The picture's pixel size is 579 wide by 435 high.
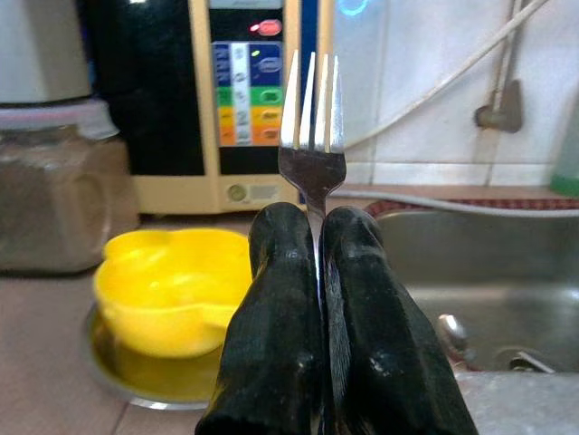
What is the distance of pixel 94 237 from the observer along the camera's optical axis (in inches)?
12.51

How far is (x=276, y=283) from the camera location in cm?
7.0

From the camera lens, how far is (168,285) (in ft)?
0.91

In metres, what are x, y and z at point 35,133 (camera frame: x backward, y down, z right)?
(-0.281, -0.064, -0.200)

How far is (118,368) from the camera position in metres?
0.22

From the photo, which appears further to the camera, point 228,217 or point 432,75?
point 432,75

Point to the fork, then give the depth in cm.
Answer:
(312,166), 12.3 cm

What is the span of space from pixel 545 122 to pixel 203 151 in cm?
51.4

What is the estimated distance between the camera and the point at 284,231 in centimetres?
9.3

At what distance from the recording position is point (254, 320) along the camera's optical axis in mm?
63

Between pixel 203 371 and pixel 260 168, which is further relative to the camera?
pixel 260 168

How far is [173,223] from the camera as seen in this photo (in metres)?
0.42

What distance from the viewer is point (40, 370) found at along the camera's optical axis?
22.9cm

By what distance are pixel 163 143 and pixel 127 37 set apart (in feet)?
0.33

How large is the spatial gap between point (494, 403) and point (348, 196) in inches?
14.42

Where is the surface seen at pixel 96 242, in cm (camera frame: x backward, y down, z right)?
(-32.0, 2.3, -17.4)

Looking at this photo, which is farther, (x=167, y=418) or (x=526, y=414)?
(x=167, y=418)

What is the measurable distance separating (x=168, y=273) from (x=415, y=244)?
14.03 inches
